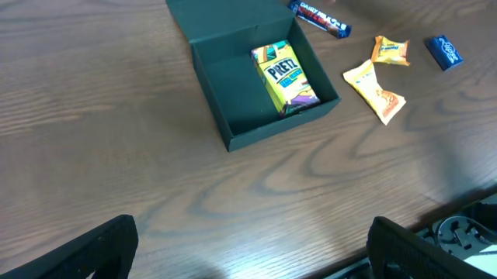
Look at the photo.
Tell me the sideways distance I'd have to cover to line up with the lid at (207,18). Answer in a sentence. Seen from the wrist camera, the lid is offset from the fingertips by 0.078 m to the left.
How much reach is still needed along the approach axis to get level with the lid? Answer in a sentence. Looking down the gripper's axis, the fingertips are behind the lid by 0.433 m.
Gripper-frame vertical error to the lid? Answer in a sentence. For the arm to point straight at the lid, its up/down shift in the gripper's own frame is 0.070 m up.
